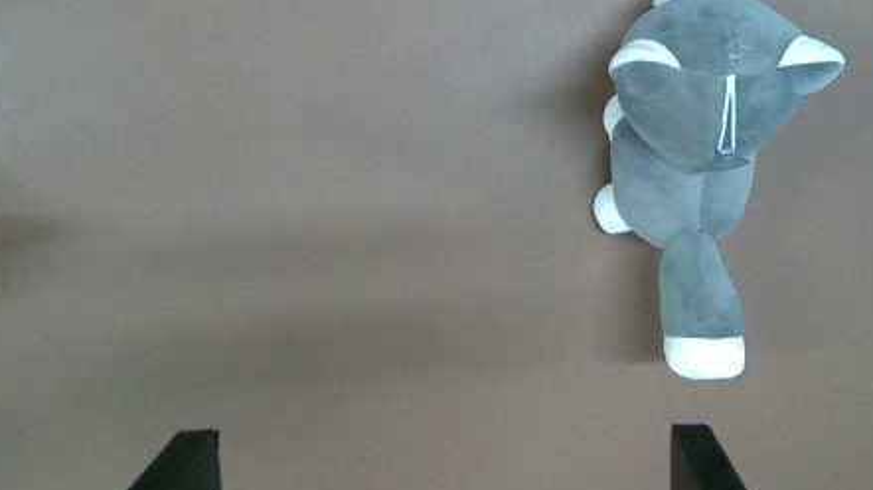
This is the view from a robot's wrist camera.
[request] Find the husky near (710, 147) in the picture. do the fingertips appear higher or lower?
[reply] lower
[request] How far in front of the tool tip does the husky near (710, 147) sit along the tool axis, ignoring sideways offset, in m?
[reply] 0.31 meters
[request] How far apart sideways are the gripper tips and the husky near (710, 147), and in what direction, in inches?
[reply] right: 6 inches
